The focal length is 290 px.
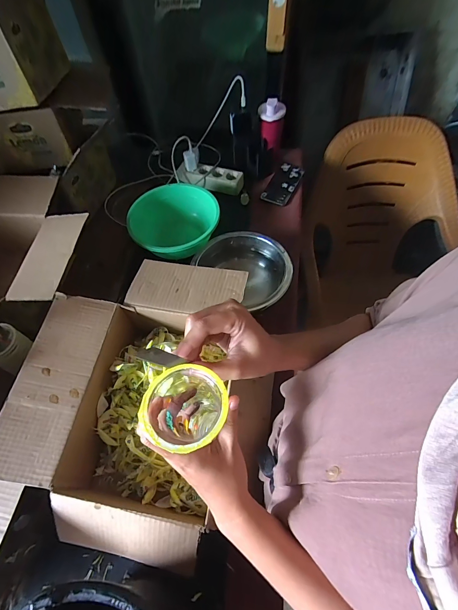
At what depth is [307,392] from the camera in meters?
0.303

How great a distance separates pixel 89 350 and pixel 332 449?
44.1 cm

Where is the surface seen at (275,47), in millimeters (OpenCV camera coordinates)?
(116, -639, 891)

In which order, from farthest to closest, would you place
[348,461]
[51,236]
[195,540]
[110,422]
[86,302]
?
1. [51,236]
2. [86,302]
3. [110,422]
4. [195,540]
5. [348,461]

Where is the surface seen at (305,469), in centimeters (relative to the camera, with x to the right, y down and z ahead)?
(7.4, 16.3, 26.3)

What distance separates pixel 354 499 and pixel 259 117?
3.157 feet

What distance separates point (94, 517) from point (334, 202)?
1.202 meters

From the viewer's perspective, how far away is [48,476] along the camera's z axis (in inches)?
15.35

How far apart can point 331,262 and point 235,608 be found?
1.169 m

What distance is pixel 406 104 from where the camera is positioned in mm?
1636

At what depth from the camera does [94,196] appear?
0.891m

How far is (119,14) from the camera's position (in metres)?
0.979

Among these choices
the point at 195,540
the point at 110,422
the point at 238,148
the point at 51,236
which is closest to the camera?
the point at 195,540

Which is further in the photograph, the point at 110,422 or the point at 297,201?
the point at 297,201

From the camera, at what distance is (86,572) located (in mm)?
417

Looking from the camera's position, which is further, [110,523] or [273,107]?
[273,107]

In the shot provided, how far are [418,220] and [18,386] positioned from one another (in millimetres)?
1377

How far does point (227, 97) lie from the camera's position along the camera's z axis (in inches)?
36.56

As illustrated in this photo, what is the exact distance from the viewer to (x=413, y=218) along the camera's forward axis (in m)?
1.212

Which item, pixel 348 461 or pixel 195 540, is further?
pixel 195 540

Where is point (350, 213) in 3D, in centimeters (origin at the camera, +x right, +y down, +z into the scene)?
(46.0, -32.1, 121.4)

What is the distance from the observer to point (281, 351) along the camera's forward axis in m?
0.290

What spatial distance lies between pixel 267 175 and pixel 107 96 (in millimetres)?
546
